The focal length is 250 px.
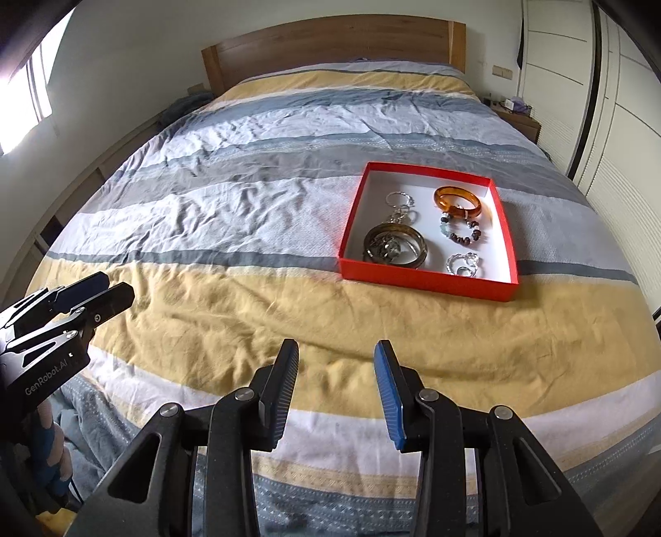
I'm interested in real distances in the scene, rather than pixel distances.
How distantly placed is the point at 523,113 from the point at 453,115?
1.11 m

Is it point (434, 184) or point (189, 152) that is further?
point (189, 152)

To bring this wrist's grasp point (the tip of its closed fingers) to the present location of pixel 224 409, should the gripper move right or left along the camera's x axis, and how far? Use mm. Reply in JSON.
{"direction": "left", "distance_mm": 36}

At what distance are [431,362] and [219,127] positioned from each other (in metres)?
1.05

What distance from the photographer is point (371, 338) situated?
9.51 inches

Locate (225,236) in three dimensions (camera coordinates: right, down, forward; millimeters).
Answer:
(-171, -68, 362)

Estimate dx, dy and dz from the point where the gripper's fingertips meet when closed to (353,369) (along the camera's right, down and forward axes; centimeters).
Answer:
(1.4, 4.7, 10.3)

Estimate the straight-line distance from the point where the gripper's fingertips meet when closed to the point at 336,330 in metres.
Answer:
0.12

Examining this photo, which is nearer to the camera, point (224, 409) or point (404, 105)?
point (224, 409)

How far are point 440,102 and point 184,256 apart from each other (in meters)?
1.08

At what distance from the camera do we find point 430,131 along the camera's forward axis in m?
0.56

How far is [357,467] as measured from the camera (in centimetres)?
16.6

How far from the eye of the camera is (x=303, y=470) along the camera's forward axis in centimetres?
16.5

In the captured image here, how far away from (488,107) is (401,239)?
1050mm

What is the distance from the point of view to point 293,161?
490 millimetres

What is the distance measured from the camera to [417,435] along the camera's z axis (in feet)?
0.20

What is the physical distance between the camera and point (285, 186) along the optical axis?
0.42 meters

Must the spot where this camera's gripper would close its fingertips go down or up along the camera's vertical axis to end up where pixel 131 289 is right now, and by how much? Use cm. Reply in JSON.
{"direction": "up", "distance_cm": 3.1}

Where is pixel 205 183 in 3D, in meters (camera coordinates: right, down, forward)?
(-0.292, -0.219, 0.484)

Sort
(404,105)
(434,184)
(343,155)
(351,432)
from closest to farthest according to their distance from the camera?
(351,432) → (434,184) → (343,155) → (404,105)

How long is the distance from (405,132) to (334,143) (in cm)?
19.6

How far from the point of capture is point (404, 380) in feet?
0.28

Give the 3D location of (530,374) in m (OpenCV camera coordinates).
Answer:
(0.199, 0.095, 0.192)

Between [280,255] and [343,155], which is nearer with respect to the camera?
[280,255]

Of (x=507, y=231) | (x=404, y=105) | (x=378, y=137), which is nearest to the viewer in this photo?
(x=507, y=231)

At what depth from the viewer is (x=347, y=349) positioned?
0.24 meters

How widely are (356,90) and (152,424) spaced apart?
50.57 inches
